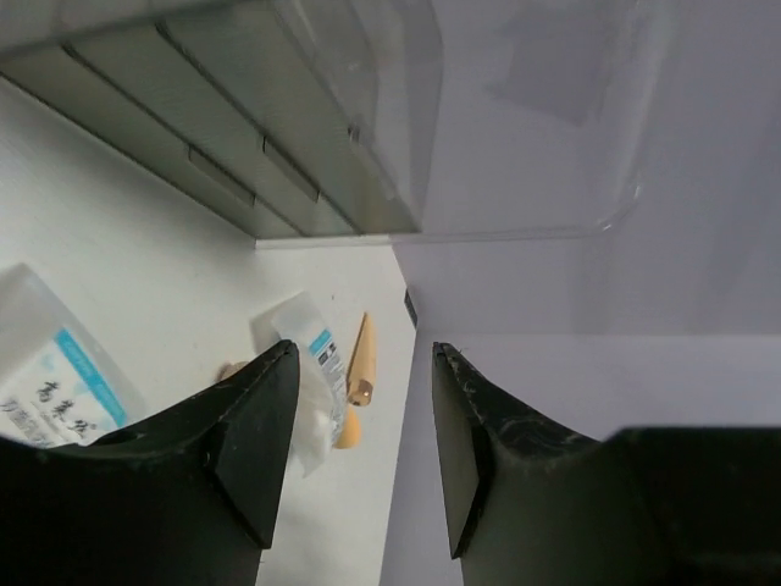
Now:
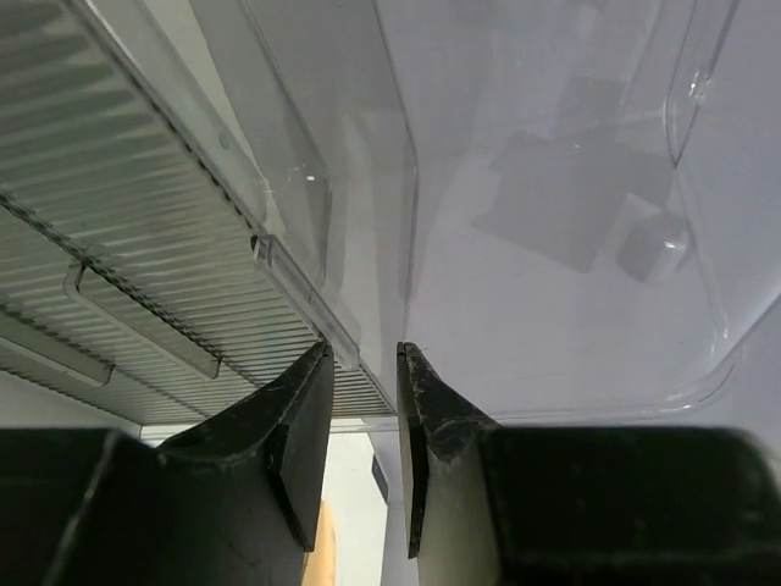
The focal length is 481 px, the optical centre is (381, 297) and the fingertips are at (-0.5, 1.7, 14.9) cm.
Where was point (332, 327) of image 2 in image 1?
[380, 174]
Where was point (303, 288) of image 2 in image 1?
[369, 152]
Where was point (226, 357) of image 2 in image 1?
[321, 189]
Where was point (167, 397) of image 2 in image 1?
[280, 217]
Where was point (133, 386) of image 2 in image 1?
[264, 209]
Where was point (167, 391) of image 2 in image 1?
[283, 213]
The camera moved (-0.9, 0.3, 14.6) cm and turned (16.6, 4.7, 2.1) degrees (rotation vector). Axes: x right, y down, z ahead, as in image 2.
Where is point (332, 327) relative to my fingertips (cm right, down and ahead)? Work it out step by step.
In image 1: (380, 174)
Lens distortion: small
Without the rotation = (380, 174) rotated by (-16.6, -4.7, -2.1) degrees = (339, 317)
Shift in y = 317 - 327 = -10 px
Pixels from centre = 317 - 297 = 20 px
Depth = (focal length * move down - pixels from centre * move ahead) / shift = (481 * 0.3 - 20 * 14.6) / (-10) = (144.3 - 292) / (-10) = -147.7 / (-10) = 14.8 cm
Right of the camera = (x - centre x) * depth / focal length = (332 - 381) * 14.8 / 481 = -1.5 cm
Down from the camera = (y - centre y) * depth / focal length = (327 - 297) * 14.8 / 481 = 0.9 cm
Offset = (right, down, depth) - fingertips = (-1.5, 0.9, 14.8) - (-0.5, 1.7, 14.9) = (-1.0, -0.8, -0.1) cm
Is that point where the fingertips would close? maybe
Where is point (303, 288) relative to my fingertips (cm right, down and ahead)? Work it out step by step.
In image 1: (369, 152)
Lens distortion: small
Without the rotation = (369, 152) rotated by (-16.6, -4.7, -2.1) degrees = (328, 296)
Shift in x = 328 - 303 = 25 px
Pixels from centre = 328 - 381 = -53 px
Depth = (focal length * move right - pixels from centre * move ahead) / shift = (481 * (-0.9) - (-53) * 14.6) / 25 = (-432.9 - (-773.8)) / 25 = 340.9 / 25 = 13.6 cm
Right of the camera = (x - centre x) * depth / focal length = (303 - 381) * 13.6 / 481 = -2.2 cm
Down from the camera = (y - centre y) * depth / focal length = (288 - 297) * 13.6 / 481 = -0.3 cm
Offset = (right, down, depth) - fingertips = (-2.2, -0.3, 13.6) - (-0.5, 1.7, 14.9) = (-1.7, -2.0, -1.3) cm
Is that point where the fingertips would close? no
